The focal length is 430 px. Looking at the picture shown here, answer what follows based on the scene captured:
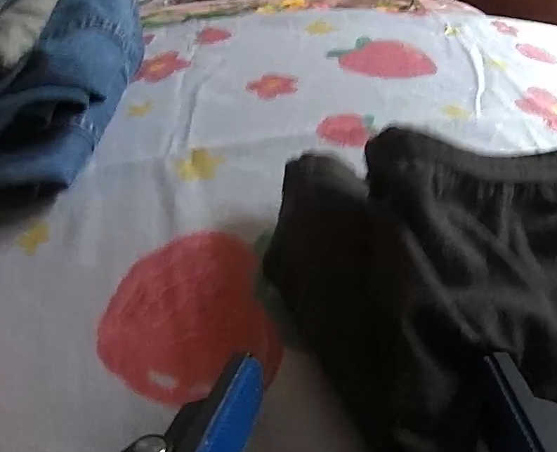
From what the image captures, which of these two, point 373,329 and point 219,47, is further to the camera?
point 219,47

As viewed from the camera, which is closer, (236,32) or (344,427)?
(344,427)

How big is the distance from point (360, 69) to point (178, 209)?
176 mm

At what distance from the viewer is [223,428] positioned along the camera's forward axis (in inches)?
3.45

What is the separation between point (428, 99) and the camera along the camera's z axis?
26.4 centimetres

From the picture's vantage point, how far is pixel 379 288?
0.128 m

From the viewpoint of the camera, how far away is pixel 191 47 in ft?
1.107

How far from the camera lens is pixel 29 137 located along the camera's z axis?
0.189 m

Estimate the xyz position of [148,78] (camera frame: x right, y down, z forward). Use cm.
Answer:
(-10.0, -10.8, 29.9)

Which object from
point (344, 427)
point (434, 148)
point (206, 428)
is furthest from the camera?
point (434, 148)

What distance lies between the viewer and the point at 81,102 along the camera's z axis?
0.191m

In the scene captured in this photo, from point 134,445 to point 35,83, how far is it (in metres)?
0.167

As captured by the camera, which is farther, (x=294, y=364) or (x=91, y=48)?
(x=91, y=48)

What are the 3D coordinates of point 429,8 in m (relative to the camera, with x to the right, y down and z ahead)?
(0.461, -0.734, 1.234)

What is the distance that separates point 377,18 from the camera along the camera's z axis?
377mm

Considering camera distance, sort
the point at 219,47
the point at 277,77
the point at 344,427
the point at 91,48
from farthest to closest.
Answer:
the point at 219,47 → the point at 277,77 → the point at 91,48 → the point at 344,427

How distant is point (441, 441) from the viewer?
0.320ft

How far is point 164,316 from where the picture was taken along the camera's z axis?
159mm

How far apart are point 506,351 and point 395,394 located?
3.5 centimetres

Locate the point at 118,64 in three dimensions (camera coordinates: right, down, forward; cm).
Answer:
(-9.0, -8.6, 21.1)

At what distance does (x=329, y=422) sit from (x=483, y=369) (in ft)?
0.175

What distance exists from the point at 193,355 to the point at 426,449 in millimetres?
85

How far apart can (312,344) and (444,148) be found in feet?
0.286
